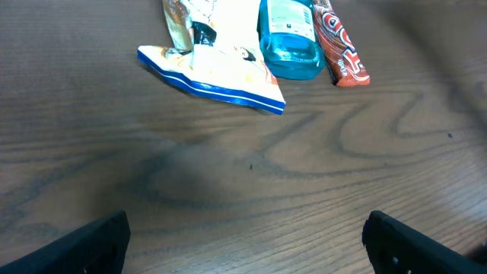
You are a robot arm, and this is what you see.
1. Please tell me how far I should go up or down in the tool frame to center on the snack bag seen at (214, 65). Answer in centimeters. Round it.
up by 3 cm
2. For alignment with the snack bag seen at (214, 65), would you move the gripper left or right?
left
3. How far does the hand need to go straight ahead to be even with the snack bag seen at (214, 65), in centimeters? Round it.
approx. 16 cm
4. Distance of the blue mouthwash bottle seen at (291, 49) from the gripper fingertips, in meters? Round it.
approx. 0.22 m
